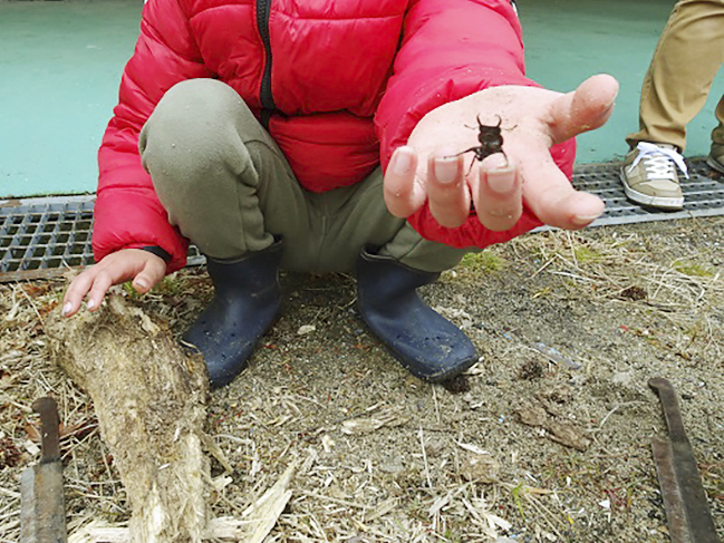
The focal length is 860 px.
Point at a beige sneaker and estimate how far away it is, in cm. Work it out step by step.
Position in the image: (654, 175)
Edge pixels: (637, 144), (673, 209)
Size in the image = √((673 − 637)² + (209 − 144)²) = 74 px
Actual size ≈ 13.8 cm
Depth = focal length × actual size ÷ size in the image = 860 × 13.8 ÷ 74 = 160.4 cm
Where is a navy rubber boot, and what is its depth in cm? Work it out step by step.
Position in the image: (237, 311)
Edge pixels: (211, 385), (278, 241)
Size in the image = √((278 − 211)² + (385 − 241)²) = 159 px
Actual size ≈ 20.8 cm
Depth = focal length × actual size ÷ size in the image = 860 × 20.8 ÷ 159 = 112.5 cm
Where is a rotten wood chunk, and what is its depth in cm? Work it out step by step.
Position in the image: (552, 425)
Edge pixels: (519, 406), (588, 446)
Size in the image = √((588 − 519)² + (446 − 406)²) = 80 px
Actual size ≈ 9.6 cm
Depth = focal length × actual size ÷ size in the image = 860 × 9.6 ÷ 80 = 103.2 cm
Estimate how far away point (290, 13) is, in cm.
99.0
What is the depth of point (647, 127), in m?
1.677
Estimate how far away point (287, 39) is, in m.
0.999
